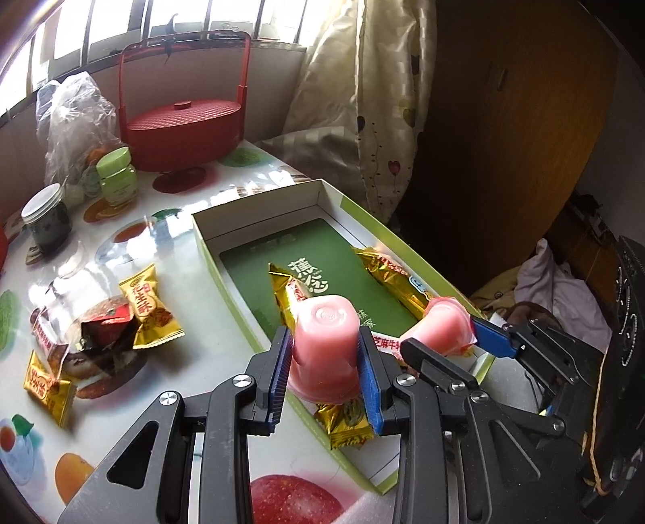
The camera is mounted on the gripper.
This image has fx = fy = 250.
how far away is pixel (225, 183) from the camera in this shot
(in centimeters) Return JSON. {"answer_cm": 29.8}
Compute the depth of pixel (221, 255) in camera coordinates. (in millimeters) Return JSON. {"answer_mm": 212}
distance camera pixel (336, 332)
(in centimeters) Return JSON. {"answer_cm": 9.6}
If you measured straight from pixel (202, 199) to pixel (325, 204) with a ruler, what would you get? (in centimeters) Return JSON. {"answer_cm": 14.8}
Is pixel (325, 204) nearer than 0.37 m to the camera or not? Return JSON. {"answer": true}
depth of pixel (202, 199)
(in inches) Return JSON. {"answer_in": 10.5}
